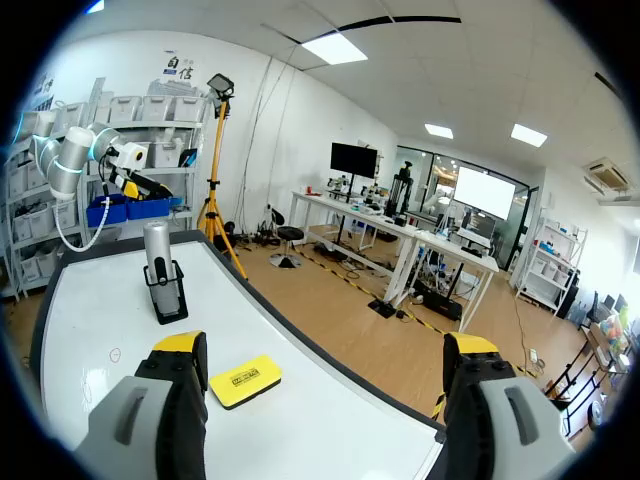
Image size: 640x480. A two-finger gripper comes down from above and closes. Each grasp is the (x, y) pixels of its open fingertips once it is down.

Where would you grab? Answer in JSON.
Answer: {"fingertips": [[233, 366], [267, 401]]}

